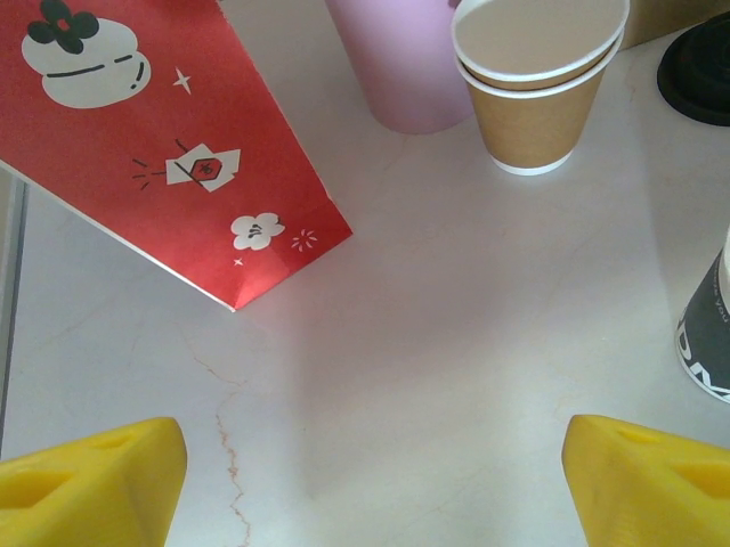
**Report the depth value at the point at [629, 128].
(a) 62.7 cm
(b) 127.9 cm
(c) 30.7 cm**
c

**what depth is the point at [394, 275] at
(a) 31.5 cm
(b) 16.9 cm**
a

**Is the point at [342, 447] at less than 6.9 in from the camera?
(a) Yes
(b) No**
b

